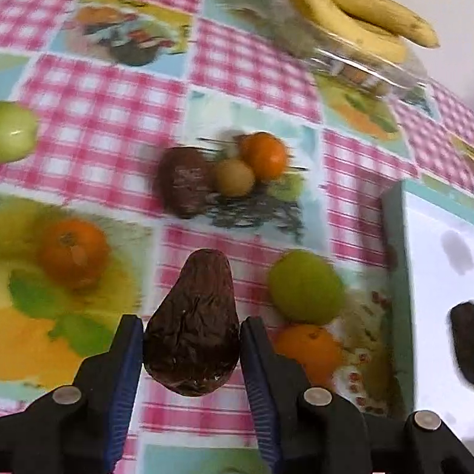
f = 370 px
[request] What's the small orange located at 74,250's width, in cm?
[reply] 3.5 centimetres wide.
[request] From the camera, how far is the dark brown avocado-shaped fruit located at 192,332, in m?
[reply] I'd say 0.109 metres.
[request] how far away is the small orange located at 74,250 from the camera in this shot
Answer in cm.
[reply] About 16.8 centimetres from the camera.
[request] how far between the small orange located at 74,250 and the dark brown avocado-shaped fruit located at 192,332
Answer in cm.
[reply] 8.2 centimetres
